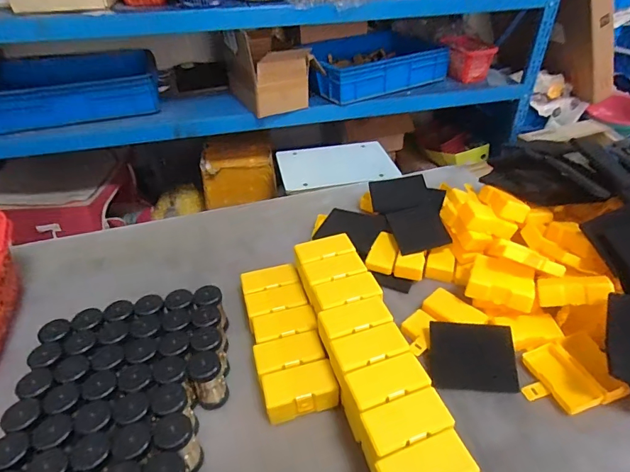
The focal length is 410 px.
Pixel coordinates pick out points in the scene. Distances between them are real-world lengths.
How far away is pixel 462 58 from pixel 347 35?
44.0 centimetres

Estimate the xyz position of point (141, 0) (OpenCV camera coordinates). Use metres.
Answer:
(-0.478, -0.654, 1.163)

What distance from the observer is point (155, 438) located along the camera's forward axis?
1.293 feet

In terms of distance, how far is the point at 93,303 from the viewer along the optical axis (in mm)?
578

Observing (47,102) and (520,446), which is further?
(47,102)

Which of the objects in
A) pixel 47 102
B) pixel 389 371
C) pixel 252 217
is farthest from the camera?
pixel 47 102

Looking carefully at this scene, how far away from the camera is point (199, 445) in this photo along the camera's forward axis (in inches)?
17.12

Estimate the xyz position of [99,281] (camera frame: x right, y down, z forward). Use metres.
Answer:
(-0.323, 0.069, 0.635)

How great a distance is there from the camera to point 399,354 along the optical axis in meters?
0.434

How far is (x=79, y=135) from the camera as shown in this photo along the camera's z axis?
1298 mm

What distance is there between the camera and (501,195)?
596 mm

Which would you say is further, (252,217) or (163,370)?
(252,217)

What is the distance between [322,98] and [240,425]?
1.161 metres

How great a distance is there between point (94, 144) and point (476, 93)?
4.268 ft

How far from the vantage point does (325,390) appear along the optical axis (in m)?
0.449

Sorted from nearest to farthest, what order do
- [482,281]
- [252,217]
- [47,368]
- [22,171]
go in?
1. [47,368]
2. [482,281]
3. [252,217]
4. [22,171]

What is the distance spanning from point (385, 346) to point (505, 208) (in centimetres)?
29.2

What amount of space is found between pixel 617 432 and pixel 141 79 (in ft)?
4.521

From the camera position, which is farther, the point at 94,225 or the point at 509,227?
the point at 94,225

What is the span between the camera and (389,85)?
4.461ft

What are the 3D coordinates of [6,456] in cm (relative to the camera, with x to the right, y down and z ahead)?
(-27.9, 20.1, 38.6)

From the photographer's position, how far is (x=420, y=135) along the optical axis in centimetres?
182.9

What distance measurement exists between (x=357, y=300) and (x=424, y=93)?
118.5 centimetres
